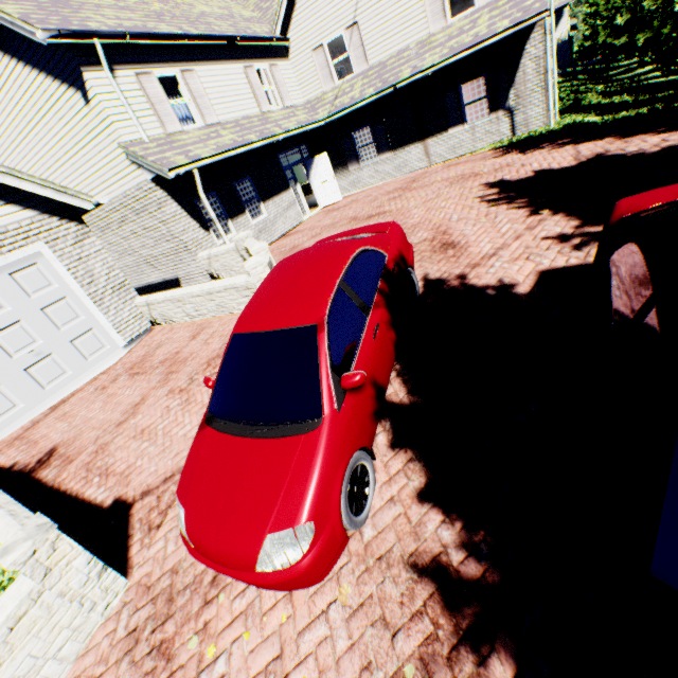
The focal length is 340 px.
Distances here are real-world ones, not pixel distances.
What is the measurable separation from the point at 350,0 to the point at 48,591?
62.6ft

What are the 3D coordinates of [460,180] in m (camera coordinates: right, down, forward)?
(3.59, -4.69, 10.04)

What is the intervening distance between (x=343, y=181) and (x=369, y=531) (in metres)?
17.7

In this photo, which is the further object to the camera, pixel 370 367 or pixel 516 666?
pixel 370 367

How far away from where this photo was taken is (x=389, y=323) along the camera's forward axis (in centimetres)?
418

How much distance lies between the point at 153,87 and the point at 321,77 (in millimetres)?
8348

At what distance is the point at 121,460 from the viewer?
554cm

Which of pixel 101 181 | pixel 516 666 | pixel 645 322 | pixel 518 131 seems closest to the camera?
pixel 645 322

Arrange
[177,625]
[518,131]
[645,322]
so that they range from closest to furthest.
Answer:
[645,322], [177,625], [518,131]

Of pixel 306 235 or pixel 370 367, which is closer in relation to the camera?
pixel 370 367

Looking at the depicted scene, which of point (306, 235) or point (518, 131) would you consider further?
point (518, 131)

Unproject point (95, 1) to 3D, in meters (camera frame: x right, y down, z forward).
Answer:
(-7.66, -10.63, 10.68)

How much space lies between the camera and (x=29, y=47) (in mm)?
8992

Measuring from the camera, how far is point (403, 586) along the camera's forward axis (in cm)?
285

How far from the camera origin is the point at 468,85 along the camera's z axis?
16.5 meters

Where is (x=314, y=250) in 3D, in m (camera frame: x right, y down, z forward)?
(-0.34, -1.19, 4.57)

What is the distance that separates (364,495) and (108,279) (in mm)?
9054

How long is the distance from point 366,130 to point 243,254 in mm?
14135

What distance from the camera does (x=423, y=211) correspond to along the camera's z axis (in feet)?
28.6

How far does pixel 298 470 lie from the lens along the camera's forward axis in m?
2.92

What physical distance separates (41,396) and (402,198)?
11.3 m

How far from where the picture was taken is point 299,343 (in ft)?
11.4

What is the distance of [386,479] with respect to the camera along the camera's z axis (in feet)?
11.7
